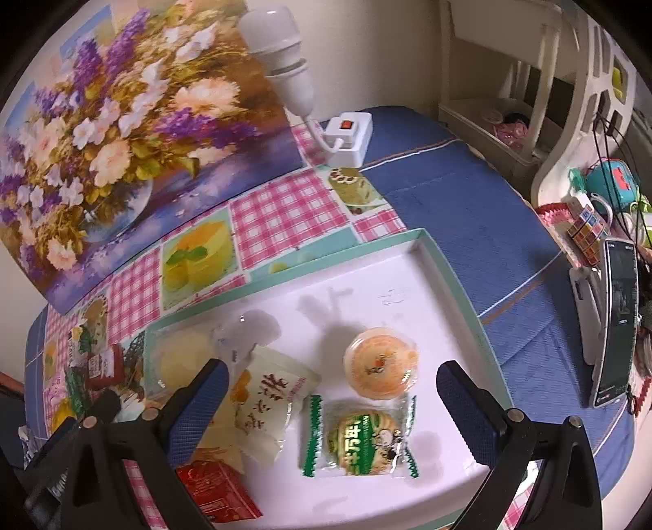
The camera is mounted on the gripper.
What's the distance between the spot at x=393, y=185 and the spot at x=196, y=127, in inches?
10.3 in

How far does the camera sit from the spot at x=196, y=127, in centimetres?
23.4 cm

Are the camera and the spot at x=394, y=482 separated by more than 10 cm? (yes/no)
yes

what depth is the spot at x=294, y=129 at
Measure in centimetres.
37.1 cm

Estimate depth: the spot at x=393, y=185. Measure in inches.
11.0 in

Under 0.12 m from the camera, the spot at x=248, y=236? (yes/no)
no

